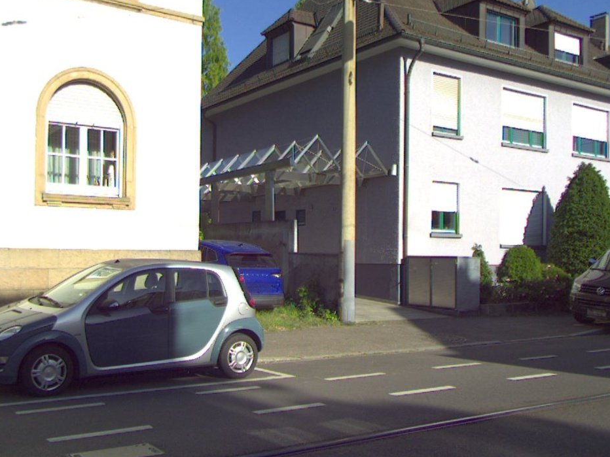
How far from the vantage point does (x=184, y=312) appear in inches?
309

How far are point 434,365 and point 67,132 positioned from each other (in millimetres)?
7364

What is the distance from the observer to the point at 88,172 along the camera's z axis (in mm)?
11626

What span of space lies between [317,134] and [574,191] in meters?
7.79

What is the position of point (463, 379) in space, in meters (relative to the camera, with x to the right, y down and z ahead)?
(1.95, 1.83, 8.37)

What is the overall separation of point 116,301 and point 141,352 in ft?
2.30

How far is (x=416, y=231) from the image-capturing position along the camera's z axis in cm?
1853

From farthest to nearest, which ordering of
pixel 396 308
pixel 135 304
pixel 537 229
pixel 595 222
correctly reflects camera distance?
1. pixel 537 229
2. pixel 595 222
3. pixel 396 308
4. pixel 135 304

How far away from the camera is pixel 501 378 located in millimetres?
8370

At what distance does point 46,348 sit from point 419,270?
12106mm

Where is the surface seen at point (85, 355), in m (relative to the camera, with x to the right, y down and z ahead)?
(-2.52, 1.40, 7.12)

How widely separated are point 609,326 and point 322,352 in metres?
8.56

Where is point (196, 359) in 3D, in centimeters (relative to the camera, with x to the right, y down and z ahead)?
(-139, 161, 803)

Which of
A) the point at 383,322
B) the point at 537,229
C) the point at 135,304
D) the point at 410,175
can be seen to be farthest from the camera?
the point at 537,229

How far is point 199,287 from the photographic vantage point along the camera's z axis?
28.9ft

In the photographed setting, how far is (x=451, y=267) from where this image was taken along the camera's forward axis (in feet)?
54.8

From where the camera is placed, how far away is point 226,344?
820cm

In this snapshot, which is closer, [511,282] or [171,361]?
[171,361]

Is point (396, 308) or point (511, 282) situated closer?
point (396, 308)

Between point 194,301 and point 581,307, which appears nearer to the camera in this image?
point 194,301

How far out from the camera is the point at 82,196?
34.8ft

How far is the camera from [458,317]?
15.6 metres

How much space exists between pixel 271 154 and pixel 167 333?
15587 mm
